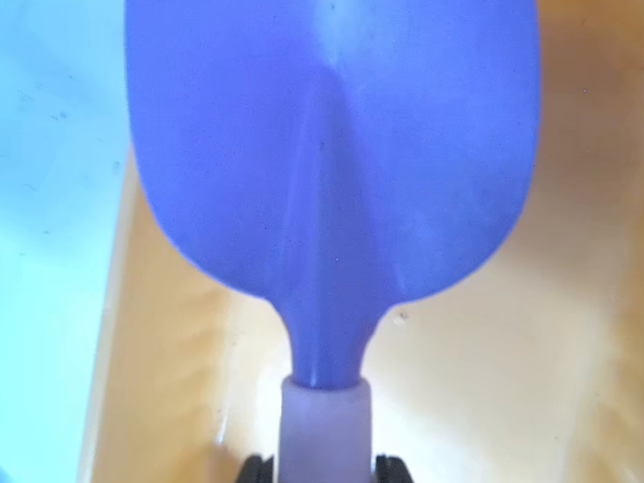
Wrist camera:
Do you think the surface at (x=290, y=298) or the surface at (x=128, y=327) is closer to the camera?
surface at (x=290, y=298)
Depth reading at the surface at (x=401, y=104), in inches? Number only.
3.3
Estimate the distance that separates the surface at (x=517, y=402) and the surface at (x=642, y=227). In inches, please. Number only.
2.7
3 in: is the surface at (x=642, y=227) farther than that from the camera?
Yes.
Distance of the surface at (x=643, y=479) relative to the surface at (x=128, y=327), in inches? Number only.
6.2
